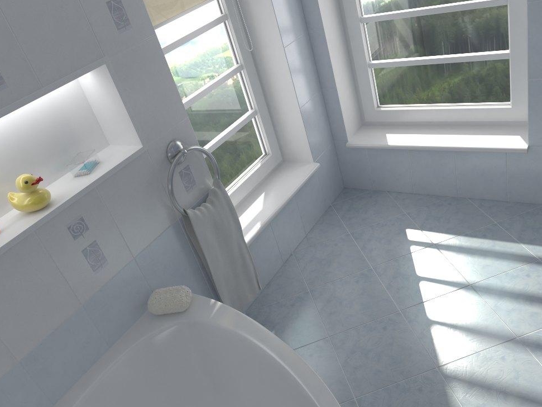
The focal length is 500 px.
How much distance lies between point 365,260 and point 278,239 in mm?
462

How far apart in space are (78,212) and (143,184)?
28 centimetres

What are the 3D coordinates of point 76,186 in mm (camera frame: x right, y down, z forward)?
(-661, -58, 1684)

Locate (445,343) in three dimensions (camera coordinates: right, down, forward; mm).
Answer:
(692, 555, 1961)

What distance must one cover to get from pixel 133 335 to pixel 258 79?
1.47 meters

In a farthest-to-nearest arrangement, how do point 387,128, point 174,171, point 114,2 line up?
1. point 387,128
2. point 174,171
3. point 114,2

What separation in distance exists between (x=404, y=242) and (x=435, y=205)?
0.35 m

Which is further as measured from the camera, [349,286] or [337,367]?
[349,286]

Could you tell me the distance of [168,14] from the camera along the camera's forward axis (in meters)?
2.10

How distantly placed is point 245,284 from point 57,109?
1094 millimetres

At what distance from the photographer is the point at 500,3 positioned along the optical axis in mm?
2268

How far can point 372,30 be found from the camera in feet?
8.78

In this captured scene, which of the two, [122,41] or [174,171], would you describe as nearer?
[122,41]

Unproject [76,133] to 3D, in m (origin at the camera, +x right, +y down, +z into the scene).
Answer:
(-0.72, -0.26, 1.83)

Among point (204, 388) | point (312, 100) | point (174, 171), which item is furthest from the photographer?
point (312, 100)

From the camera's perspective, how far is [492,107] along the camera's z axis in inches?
101

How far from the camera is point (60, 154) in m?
1.78

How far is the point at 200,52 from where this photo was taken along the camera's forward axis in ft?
7.58

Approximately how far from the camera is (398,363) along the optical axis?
195 cm

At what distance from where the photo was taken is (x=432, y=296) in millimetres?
2188

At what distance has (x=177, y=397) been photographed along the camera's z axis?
1832mm

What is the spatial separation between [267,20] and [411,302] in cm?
150

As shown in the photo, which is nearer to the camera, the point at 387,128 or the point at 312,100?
the point at 312,100
